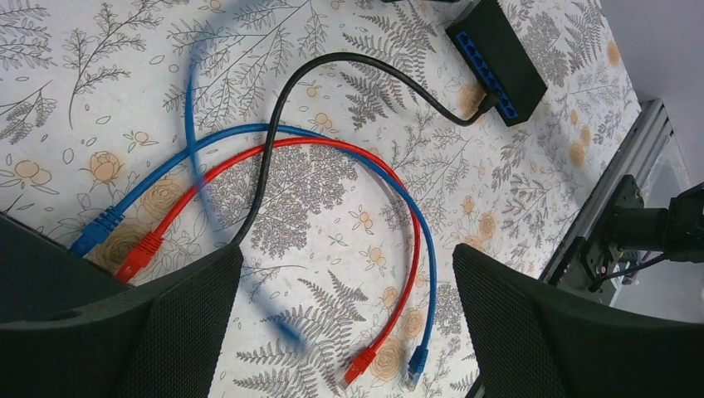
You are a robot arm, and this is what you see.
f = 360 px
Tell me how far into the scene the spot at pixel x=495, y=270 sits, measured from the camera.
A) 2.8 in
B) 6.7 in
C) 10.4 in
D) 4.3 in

D) 4.3 in

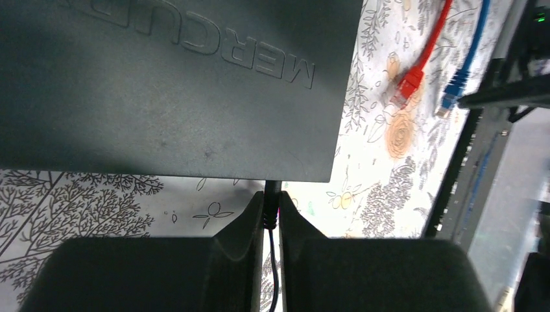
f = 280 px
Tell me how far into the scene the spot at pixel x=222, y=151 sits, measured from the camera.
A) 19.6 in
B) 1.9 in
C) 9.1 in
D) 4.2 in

D) 4.2 in

